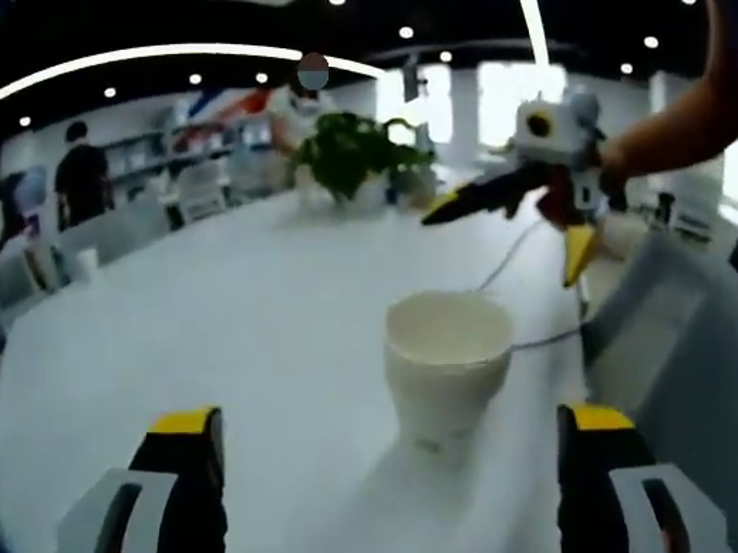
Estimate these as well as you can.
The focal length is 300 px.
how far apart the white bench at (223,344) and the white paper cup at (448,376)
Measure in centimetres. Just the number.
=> 30.5
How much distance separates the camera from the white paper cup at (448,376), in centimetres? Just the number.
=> 13.1
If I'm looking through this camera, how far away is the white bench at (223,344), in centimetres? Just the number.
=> 34.1
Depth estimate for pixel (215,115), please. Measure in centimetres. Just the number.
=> 433.9
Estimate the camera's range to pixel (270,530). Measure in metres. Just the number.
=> 0.141
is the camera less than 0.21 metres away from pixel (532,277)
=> No.
